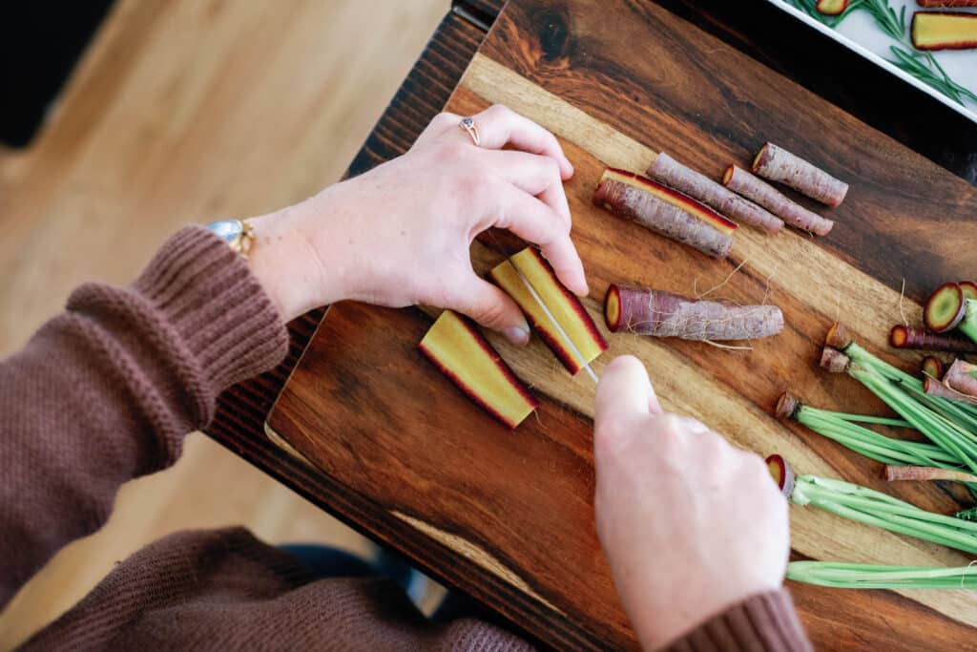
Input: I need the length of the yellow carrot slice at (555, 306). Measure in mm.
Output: Roughly 69 millimetres at its longest.
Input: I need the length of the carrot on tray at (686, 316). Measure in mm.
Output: Roughly 94 millimetres at its longest.
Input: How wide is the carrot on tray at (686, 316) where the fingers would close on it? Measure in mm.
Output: Maybe 21 millimetres.
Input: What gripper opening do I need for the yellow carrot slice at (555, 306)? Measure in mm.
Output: 27 millimetres wide.
